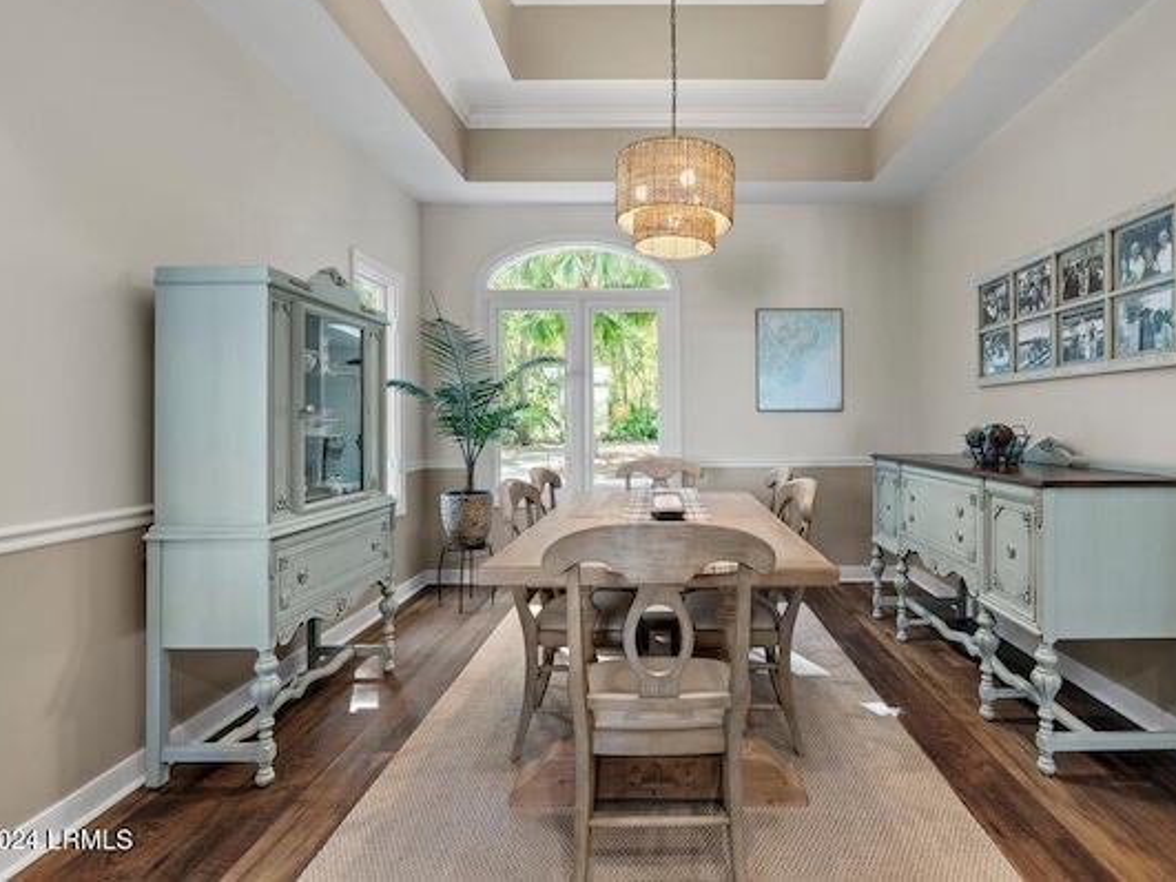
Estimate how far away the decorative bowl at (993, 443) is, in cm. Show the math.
Endpoints: (964, 439), (1029, 439)
Actual size ≈ 29.0 cm
Apparent size = 1029 - 964 = 65 px
Focal length ≈ 680 px
Distance = focal length × actual size / apparent size = 680 × 29.0 / 65 = 303.4 cm
